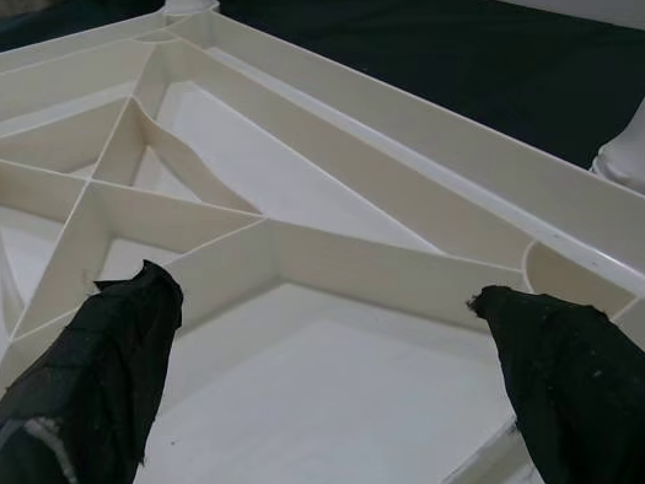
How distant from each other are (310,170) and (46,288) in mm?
156

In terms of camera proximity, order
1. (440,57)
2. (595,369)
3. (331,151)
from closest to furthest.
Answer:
(595,369), (331,151), (440,57)

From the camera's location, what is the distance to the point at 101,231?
24.6 cm

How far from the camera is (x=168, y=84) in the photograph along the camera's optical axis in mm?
403

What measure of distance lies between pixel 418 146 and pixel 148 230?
152 mm

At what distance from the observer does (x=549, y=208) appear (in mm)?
231

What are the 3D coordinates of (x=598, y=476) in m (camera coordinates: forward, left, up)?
(0.069, -0.037, -0.031)

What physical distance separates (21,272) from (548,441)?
24.0cm

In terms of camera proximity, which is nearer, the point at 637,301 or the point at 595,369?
the point at 595,369

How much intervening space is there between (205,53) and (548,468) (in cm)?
37.5

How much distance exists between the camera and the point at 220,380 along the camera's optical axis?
0.185 metres

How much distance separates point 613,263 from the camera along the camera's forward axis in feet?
0.705

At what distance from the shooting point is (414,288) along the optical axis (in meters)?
0.201

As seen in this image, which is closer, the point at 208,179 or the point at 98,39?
the point at 208,179

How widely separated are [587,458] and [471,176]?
7.94 inches

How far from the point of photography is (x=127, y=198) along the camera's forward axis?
0.779 ft

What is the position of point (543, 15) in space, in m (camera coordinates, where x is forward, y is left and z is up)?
(0.455, -0.201, 0.206)

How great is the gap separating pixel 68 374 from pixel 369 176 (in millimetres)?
216

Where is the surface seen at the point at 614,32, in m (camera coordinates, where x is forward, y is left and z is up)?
(0.416, -0.241, 0.173)

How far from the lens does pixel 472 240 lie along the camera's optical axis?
22.5 centimetres

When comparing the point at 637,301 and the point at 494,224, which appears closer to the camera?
the point at 637,301

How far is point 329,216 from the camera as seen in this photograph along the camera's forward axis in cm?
25.8

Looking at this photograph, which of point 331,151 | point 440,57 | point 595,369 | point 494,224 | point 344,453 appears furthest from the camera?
point 440,57
